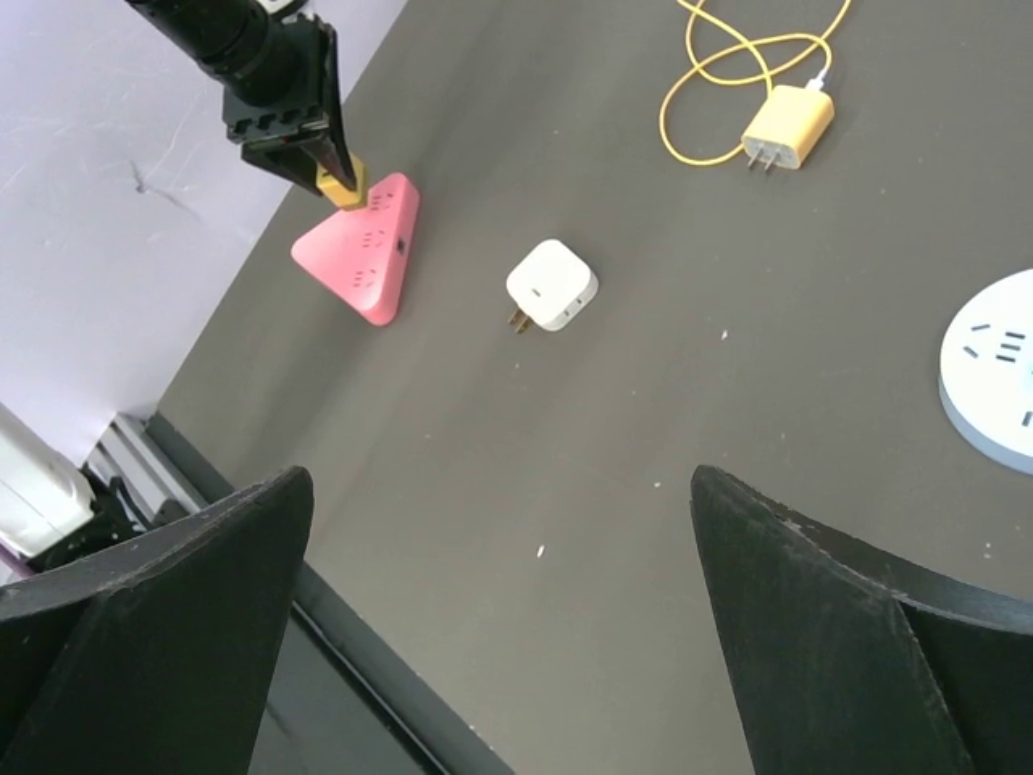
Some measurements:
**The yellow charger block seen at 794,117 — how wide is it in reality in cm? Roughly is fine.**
4 centimetres.

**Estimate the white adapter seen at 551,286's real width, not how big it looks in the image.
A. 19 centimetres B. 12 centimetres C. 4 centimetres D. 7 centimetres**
D

